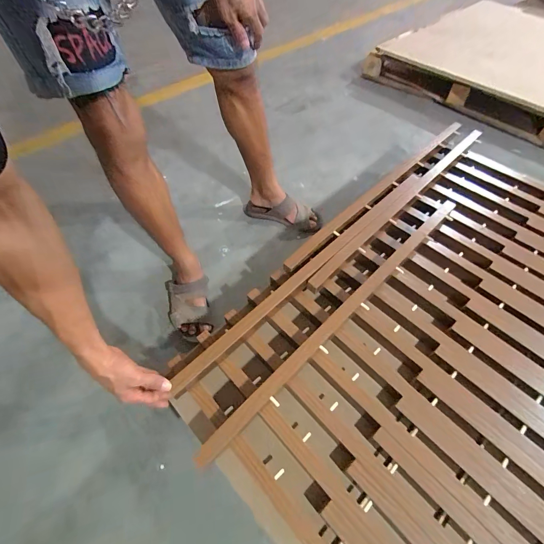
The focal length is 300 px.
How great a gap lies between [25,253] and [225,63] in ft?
1.632

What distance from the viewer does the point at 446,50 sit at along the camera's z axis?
1.768m

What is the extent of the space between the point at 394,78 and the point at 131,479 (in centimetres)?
191.3

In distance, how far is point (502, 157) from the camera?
124.0 centimetres

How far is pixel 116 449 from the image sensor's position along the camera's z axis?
64.7 centimetres

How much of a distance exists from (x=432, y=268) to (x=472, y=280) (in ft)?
0.285

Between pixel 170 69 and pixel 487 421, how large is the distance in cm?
136.6

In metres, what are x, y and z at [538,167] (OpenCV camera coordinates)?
(1.033, -0.406, 1.176)

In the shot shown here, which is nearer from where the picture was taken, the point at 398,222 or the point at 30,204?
the point at 30,204

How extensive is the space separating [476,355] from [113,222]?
1121 mm

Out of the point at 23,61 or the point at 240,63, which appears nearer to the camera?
the point at 23,61

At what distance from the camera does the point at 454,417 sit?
0.536 metres

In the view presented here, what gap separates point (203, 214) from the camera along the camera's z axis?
1047mm

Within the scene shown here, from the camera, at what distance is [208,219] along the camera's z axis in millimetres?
1038

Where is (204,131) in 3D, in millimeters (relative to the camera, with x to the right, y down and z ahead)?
(-275, -568, 1226)

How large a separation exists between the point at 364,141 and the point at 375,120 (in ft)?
0.545

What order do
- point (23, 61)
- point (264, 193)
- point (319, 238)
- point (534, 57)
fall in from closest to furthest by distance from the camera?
1. point (23, 61)
2. point (319, 238)
3. point (264, 193)
4. point (534, 57)

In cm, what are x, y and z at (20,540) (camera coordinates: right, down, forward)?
(-46.2, 49.4, 55.8)

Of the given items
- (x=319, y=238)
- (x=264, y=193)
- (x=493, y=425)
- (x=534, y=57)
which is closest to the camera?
(x=493, y=425)

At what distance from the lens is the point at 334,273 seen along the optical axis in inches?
26.95

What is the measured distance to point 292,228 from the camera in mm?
999

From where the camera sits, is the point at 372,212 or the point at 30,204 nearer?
the point at 30,204

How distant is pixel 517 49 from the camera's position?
168.6 cm
